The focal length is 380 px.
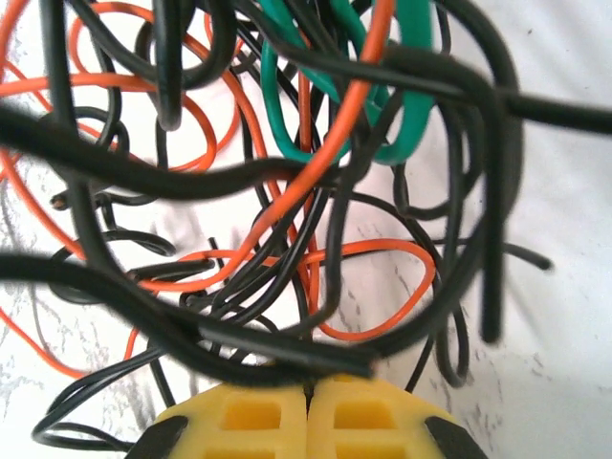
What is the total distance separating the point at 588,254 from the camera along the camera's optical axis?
0.089 m

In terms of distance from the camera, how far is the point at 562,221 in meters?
0.092

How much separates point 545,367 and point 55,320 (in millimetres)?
151

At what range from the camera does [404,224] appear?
101 mm

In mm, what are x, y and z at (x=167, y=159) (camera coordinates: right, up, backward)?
(-46, 25, -126)

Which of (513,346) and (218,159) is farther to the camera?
(218,159)

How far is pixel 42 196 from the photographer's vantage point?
14.0cm

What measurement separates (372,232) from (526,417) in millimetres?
58

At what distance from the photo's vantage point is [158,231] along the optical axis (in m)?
0.124

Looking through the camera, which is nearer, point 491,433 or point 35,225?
point 491,433

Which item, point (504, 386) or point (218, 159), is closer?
point (504, 386)

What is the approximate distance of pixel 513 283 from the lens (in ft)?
0.305

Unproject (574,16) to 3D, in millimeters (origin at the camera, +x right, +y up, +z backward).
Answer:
(69, 56, -97)

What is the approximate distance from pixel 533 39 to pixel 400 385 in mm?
97

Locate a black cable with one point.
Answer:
(287, 352)

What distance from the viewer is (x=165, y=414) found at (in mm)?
65

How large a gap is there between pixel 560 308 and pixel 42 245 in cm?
16.5

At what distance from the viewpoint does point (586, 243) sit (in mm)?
90

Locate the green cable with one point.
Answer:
[406, 105]
